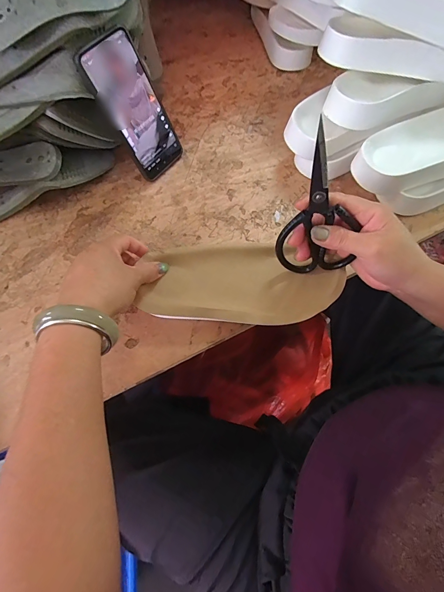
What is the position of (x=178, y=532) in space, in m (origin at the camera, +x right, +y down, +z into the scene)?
(-0.056, 0.308, 0.404)

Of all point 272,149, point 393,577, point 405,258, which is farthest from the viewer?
point 272,149

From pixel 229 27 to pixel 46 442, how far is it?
752mm

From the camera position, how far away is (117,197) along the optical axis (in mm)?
452

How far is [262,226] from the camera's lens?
425 mm

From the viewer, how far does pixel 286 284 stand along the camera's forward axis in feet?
1.194

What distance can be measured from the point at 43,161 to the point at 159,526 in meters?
0.509

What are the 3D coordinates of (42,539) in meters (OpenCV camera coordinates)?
(-0.101, 0.137, 0.174)

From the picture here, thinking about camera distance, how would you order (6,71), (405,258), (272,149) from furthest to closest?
(272,149) → (6,71) → (405,258)

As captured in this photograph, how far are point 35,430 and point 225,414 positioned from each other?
707 mm

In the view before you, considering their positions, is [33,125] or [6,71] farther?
[33,125]

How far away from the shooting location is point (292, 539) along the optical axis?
0.350 meters

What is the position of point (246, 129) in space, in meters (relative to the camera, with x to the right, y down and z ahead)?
(0.040, -0.269, 0.499)

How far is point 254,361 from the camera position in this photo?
34.20 inches

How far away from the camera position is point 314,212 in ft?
0.979

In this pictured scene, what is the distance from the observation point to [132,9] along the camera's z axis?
40.1 centimetres

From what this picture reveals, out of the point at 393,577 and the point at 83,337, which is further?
the point at 83,337

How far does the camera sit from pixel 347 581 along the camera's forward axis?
0.200m

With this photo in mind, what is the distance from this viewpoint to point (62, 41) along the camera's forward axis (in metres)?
0.353

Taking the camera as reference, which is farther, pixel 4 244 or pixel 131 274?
pixel 4 244

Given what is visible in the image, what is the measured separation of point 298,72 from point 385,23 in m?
0.212

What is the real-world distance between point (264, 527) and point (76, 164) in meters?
0.535

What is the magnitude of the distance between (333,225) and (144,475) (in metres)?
0.405
